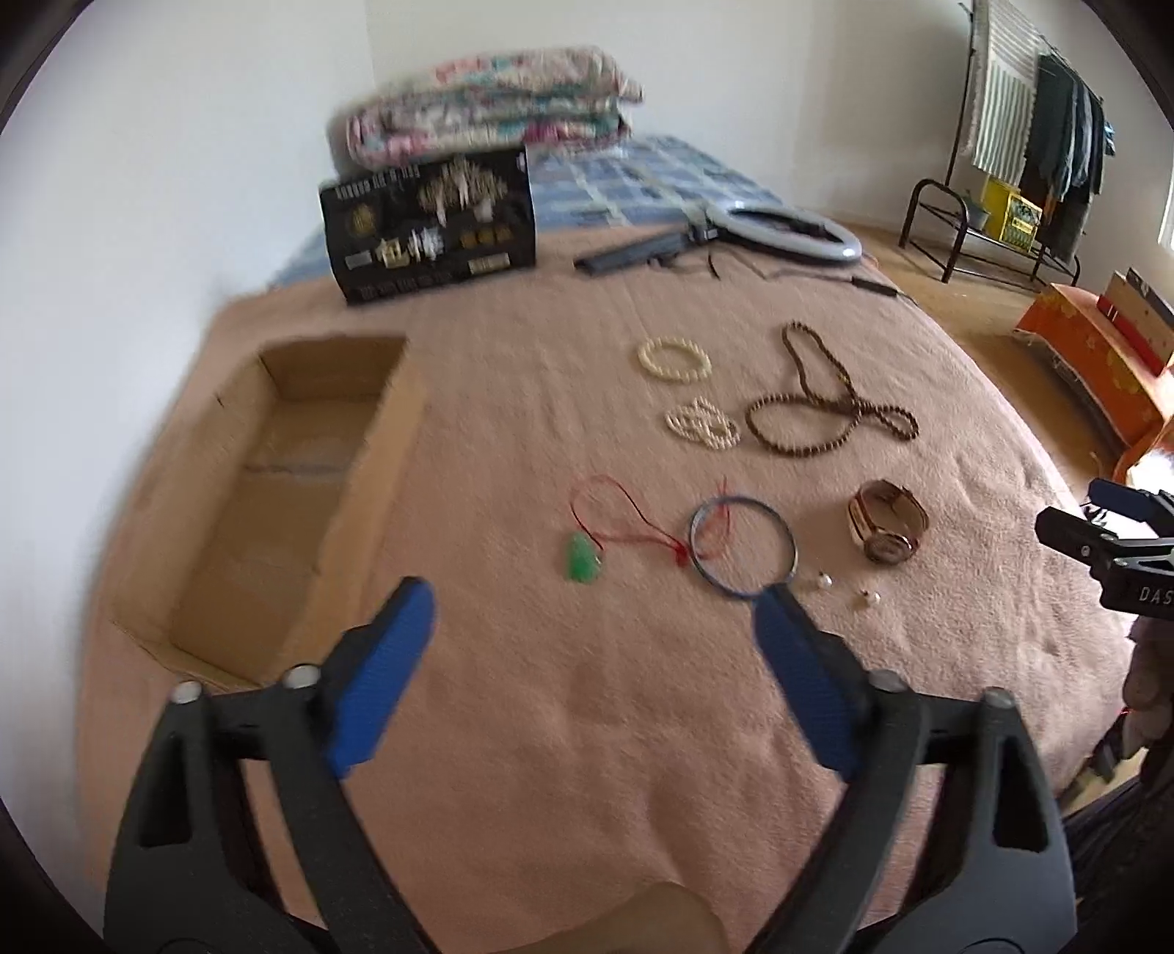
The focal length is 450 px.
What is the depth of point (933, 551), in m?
0.246
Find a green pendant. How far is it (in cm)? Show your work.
Location: (585, 564)
Opposite edges: (583, 583), (585, 533)
Apparent size = sqrt((585 - 583)^2 + (583 - 533)^2) = 50 px
Actual size: about 2.9 cm
Depth = focal length * actual size / apparent size = 450 * 2.9 / 50 = 26.1 cm
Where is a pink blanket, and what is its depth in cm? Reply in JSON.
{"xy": [580, 746], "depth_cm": 18.7}
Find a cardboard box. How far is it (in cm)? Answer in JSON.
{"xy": [450, 220], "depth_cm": 43.1}
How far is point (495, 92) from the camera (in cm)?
79.7
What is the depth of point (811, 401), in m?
0.337
